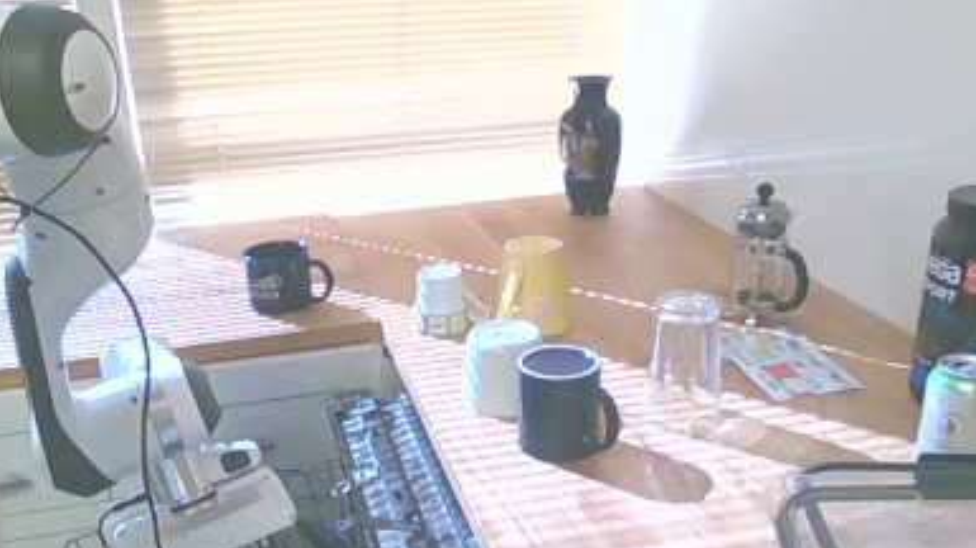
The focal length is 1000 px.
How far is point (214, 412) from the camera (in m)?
1.001
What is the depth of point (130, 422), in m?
0.959
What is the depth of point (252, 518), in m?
1.105
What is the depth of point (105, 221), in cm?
82.8
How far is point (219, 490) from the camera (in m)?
1.095
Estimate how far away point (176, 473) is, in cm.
106.2
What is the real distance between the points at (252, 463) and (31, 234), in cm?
36.3
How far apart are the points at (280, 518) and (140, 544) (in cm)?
15.2
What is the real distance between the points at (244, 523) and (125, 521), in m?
0.127
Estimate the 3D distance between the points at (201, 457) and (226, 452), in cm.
2.8
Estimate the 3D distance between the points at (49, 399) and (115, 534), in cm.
22.3
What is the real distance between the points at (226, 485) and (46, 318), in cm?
30.3
